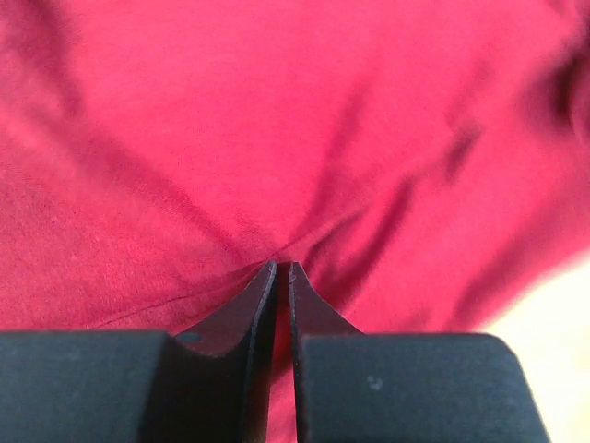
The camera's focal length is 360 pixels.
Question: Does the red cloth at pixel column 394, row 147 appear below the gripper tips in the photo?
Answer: no

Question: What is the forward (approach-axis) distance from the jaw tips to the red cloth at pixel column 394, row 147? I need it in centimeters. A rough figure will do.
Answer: about 4 cm

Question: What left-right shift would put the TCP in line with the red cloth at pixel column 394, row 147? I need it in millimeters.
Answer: right 47 mm

